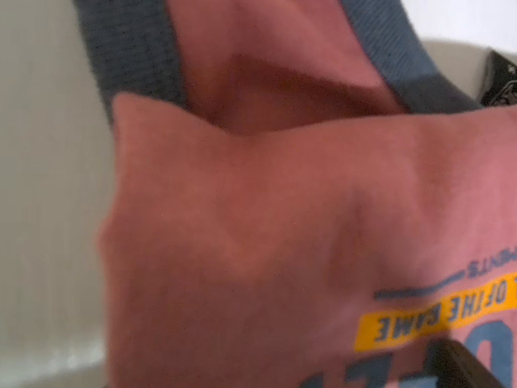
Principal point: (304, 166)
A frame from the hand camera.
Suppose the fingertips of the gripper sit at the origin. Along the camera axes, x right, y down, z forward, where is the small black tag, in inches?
(3.4, -3.3, 1.7)
